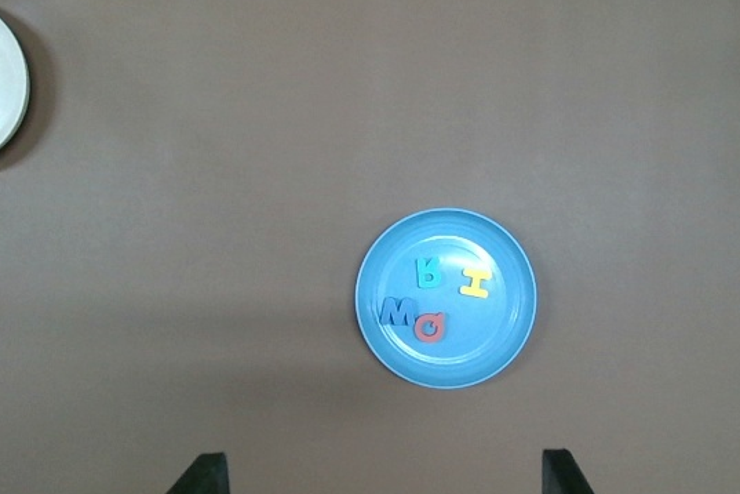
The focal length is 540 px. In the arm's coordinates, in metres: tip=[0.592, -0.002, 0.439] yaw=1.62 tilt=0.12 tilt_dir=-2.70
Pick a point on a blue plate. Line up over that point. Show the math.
Blue plate: at (444, 291)
Going straight down, the gripper lands at: (427, 314)
Offset right in the picture ≈ 0.019 m
Offset up in the picture ≈ 0.025 m
Picture right, in the arm's axes = (cos(yaw), sin(yaw)) = (cos(1.62), sin(1.62)) = (-0.049, 0.999)
Picture up, in the arm's axes = (-sin(yaw), cos(yaw)) = (-0.999, -0.049)
Move = offset right × picture right + offset up × picture up = 0.019 × (-0.049, 0.999) + 0.025 × (-0.999, -0.049) = (-0.026, 0.018) m
New position = tip + move = (0.592, -0.002) + (-0.026, 0.018) = (0.566, 0.016) m
Length of the move = √((-0.026)² + 0.018²) = 0.032 m
Lined up to begin with (within 0.02 m)? 0.032 ≥ 0.02, so no
